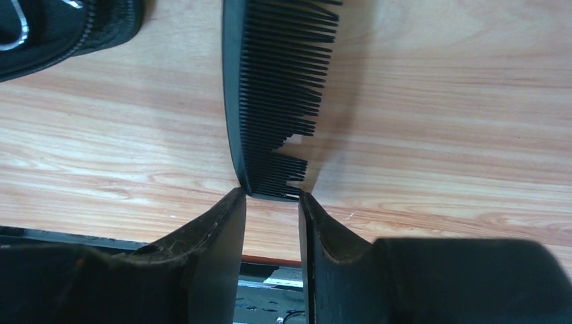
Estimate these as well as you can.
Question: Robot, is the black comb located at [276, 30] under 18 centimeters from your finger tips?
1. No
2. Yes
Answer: 2. Yes

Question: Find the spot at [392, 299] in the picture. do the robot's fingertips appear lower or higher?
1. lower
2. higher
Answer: 2. higher

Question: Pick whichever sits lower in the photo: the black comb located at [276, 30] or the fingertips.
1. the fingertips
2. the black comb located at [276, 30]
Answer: 1. the fingertips

